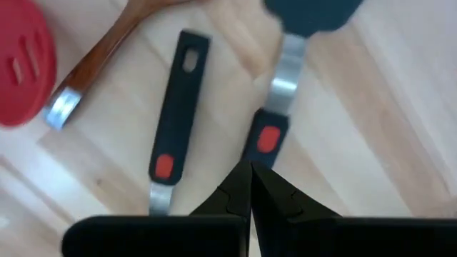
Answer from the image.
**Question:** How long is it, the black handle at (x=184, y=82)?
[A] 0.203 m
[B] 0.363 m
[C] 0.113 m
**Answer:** C

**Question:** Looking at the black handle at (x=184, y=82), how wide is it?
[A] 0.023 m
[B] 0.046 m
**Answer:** A

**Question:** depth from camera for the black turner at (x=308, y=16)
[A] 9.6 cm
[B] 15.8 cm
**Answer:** B

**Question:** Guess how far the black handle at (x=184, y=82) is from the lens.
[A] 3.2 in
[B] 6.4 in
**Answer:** B

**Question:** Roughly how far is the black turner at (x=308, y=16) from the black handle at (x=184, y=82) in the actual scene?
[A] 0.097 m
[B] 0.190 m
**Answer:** A

